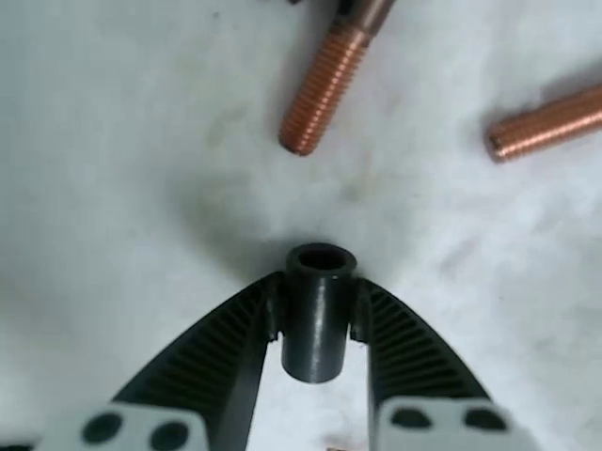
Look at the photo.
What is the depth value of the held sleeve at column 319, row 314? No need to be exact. Approximately 121 millimetres.
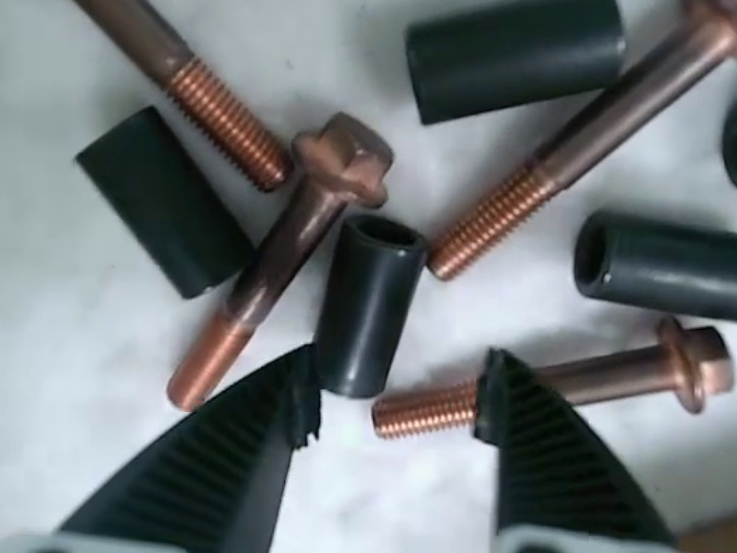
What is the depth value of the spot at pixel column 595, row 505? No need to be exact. Approximately 88 millimetres.
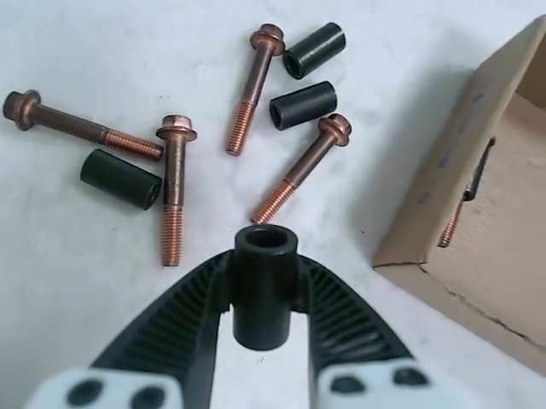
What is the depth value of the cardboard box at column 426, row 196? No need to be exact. Approximately 197 millimetres.
